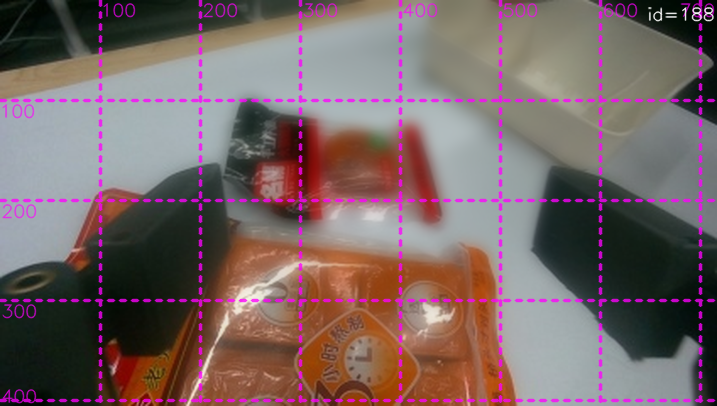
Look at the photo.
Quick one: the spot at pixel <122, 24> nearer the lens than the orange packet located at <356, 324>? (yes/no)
No
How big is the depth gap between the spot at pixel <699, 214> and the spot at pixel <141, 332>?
Around 26.4 centimeters
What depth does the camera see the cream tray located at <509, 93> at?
Around 34.0 centimeters
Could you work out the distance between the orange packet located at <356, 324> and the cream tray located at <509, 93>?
Around 26.3 centimeters
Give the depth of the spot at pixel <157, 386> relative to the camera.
Around 16.6 centimeters
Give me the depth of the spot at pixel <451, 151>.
Around 33.3 centimeters
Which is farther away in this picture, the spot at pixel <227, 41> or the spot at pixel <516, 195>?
The spot at pixel <227, 41>
